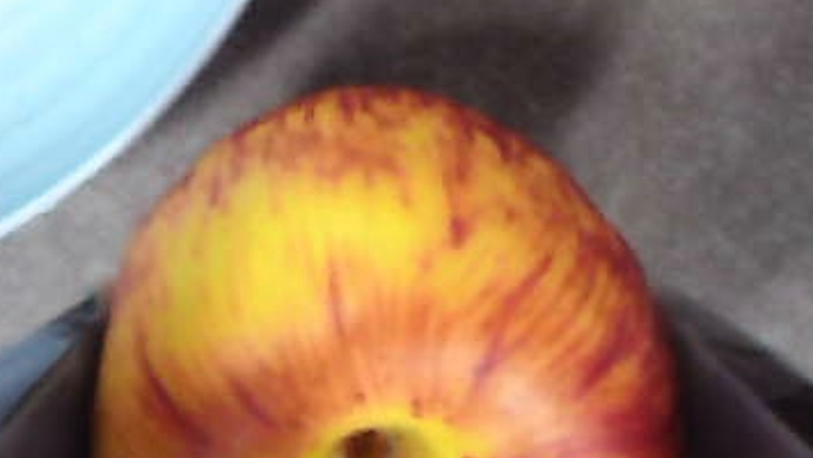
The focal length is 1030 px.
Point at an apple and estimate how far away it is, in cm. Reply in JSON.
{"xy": [385, 367], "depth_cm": 9.6}
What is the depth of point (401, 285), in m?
0.096
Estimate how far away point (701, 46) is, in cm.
15.7
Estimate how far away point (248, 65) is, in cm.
16.0
